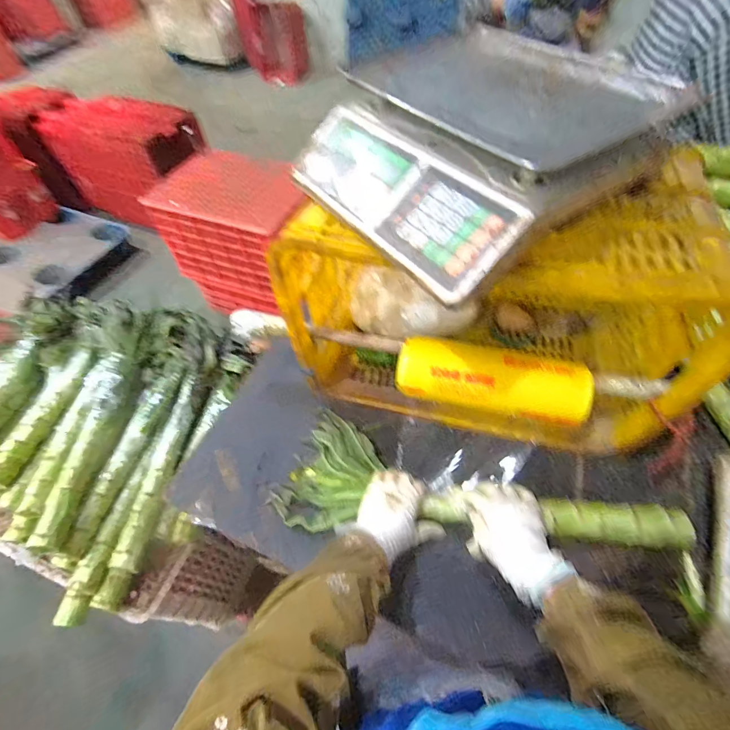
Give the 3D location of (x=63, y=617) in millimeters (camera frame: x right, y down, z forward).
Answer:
(-532, 445, 674)

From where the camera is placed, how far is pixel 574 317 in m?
0.779

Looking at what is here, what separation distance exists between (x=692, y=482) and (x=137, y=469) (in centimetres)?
100.8

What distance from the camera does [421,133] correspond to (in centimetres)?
42.5

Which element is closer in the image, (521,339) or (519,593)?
(519,593)

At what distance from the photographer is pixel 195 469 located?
2.158 feet

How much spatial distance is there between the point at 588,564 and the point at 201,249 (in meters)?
1.675

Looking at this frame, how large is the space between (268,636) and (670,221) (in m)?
0.609

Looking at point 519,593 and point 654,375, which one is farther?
point 654,375

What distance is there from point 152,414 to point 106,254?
1.892 meters

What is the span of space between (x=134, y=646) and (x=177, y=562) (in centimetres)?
79.4

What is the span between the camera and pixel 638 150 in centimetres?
38.6

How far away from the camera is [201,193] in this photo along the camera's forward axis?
5.046ft

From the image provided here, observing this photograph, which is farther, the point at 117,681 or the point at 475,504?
the point at 117,681

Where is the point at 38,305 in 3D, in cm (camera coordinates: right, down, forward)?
(-90.1, -16.4, 105.5)

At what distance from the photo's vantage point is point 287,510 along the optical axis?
1.971 feet

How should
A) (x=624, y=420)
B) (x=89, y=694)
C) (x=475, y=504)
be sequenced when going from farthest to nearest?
(x=89, y=694)
(x=624, y=420)
(x=475, y=504)

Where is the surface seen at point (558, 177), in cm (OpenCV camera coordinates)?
(18.0, -17.4, 35.6)

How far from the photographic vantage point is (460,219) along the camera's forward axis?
37.0cm

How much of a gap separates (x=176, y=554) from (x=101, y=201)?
216.8 cm

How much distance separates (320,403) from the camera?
70.2cm

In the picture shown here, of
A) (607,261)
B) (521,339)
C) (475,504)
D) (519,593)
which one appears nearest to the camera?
(607,261)

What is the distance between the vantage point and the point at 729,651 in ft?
1.406
